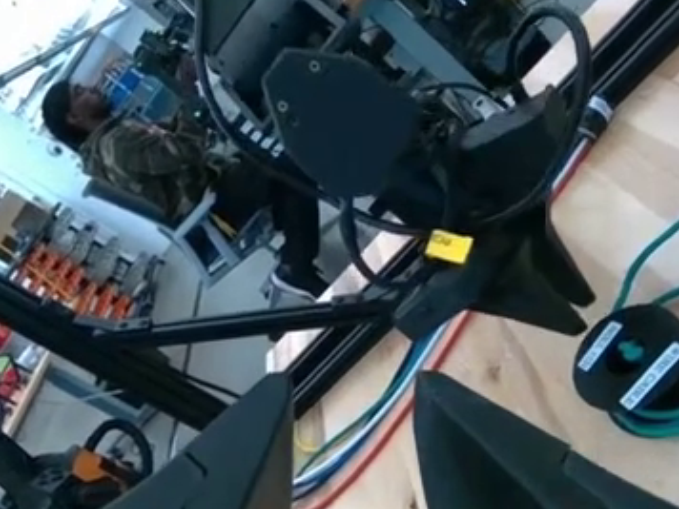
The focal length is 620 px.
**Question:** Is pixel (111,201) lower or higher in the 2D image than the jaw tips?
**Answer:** higher

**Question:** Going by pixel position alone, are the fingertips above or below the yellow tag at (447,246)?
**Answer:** below

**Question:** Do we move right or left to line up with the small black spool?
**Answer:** right

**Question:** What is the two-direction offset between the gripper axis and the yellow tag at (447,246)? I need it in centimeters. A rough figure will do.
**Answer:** right by 7 and down by 4

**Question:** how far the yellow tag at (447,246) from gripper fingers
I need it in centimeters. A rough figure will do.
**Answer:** 22

